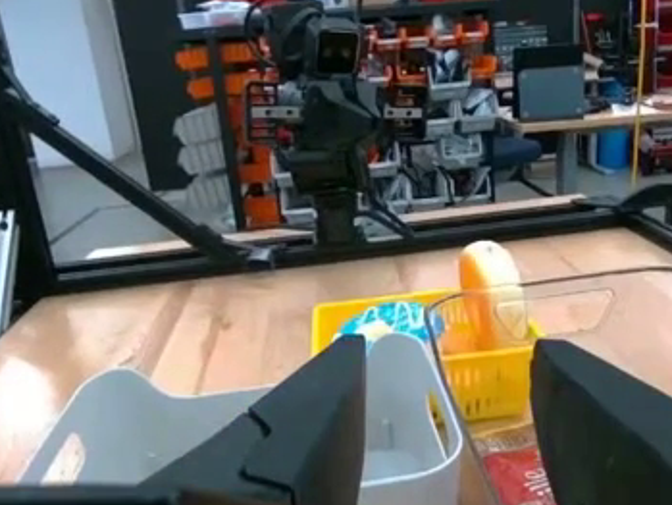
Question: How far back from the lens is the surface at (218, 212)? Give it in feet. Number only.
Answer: 9.3

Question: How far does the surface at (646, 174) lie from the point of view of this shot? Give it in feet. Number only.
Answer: 13.4

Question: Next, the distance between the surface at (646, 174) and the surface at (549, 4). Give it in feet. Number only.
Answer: 4.6

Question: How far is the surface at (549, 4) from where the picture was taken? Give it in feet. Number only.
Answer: 14.3

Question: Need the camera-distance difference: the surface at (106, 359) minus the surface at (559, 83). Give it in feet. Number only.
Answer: -5.2

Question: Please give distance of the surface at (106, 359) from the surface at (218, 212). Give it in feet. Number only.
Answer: 7.6

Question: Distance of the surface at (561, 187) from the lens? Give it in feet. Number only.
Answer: 8.6

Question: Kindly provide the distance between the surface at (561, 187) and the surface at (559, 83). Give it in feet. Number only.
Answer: 1.9

